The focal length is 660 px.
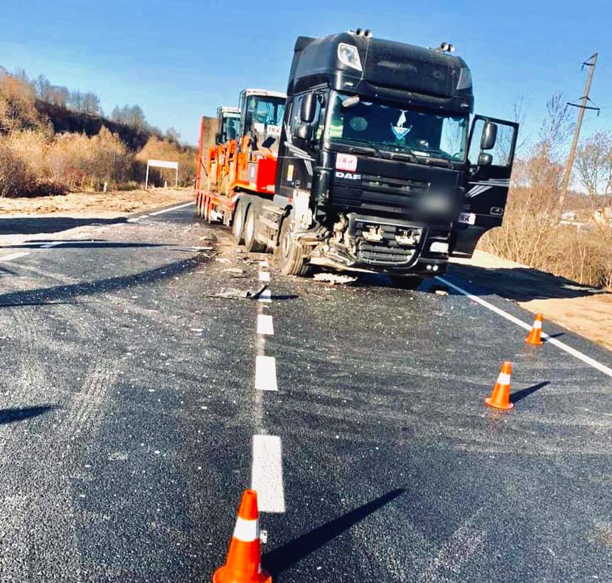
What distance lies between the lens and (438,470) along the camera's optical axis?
4.26 m

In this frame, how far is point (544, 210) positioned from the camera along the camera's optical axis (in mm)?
26734

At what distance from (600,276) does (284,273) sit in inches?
652

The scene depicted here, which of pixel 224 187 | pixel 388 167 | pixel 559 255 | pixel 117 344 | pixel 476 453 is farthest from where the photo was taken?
pixel 559 255

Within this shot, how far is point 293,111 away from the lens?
1188 cm

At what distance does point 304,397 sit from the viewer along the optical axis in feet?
17.8

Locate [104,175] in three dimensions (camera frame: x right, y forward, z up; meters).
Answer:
(-13.37, 43.59, 7.73)

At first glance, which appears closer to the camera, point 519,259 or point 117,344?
point 117,344

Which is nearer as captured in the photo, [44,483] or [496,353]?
[44,483]

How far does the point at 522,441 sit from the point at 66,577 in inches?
135

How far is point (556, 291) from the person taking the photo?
15391mm

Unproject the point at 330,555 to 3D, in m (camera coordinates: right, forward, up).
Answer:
(0.12, 3.13, -1.26)

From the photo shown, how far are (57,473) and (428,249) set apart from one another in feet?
26.8

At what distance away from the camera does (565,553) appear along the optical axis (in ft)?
11.2

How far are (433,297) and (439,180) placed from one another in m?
2.21

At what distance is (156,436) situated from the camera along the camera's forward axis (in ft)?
14.4

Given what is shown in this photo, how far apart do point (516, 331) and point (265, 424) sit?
5.54 metres

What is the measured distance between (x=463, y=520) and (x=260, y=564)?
134 centimetres

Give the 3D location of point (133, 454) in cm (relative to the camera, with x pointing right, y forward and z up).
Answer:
(-107, 407, -101)

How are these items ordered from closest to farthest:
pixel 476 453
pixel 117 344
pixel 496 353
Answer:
pixel 476 453 → pixel 117 344 → pixel 496 353

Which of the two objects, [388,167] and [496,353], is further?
[388,167]

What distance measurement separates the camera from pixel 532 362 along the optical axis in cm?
753

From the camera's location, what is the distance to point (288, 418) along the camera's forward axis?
491 cm
